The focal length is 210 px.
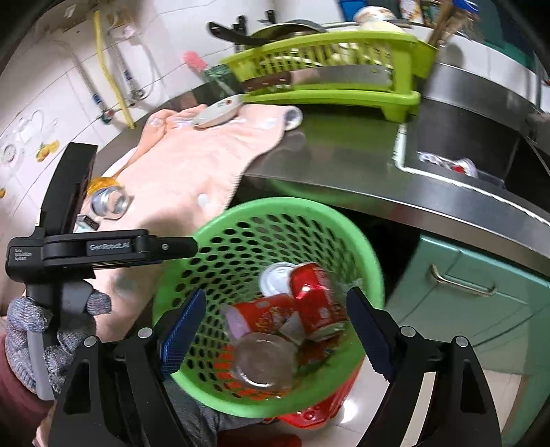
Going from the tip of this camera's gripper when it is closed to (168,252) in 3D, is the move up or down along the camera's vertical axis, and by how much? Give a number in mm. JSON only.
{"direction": "up", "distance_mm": 21}

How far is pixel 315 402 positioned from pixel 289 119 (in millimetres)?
422

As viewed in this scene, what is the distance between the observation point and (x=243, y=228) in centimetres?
32.0

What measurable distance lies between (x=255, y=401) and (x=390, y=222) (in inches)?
10.43

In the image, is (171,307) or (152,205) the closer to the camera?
(171,307)

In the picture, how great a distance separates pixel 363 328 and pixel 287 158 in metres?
0.272

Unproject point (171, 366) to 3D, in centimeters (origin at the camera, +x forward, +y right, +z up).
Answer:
(6.4, -4.1, -5.2)

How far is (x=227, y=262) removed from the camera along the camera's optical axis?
13.42 inches

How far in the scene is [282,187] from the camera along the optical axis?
0.287 meters

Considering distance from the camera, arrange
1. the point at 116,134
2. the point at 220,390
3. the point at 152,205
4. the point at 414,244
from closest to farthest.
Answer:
the point at 220,390 < the point at 414,244 < the point at 152,205 < the point at 116,134

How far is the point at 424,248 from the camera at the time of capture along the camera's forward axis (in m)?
0.222

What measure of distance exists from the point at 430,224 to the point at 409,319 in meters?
0.299

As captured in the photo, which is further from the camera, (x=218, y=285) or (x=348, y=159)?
(x=218, y=285)

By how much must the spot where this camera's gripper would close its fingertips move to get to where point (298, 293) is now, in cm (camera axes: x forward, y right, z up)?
(16.7, 3.4, -5.0)

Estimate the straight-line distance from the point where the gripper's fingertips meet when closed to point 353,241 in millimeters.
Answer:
129

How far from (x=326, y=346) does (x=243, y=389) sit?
0.139 meters

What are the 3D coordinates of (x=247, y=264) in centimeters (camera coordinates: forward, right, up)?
(36.8, -4.7, -5.5)

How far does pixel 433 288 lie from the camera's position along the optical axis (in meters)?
0.264

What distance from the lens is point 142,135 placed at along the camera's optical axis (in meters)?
0.564

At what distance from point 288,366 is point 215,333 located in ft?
0.543

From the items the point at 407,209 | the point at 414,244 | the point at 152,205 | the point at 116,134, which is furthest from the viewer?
the point at 116,134

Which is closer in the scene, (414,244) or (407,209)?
(407,209)

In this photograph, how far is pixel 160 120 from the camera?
0.614 metres

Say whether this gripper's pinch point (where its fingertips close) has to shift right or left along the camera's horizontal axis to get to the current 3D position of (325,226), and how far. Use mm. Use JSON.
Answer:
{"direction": "right", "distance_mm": 64}

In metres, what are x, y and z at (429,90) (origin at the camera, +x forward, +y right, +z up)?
(0.368, 0.438, 0.403)

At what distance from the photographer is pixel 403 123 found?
30.2 centimetres

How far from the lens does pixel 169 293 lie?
0.833ft
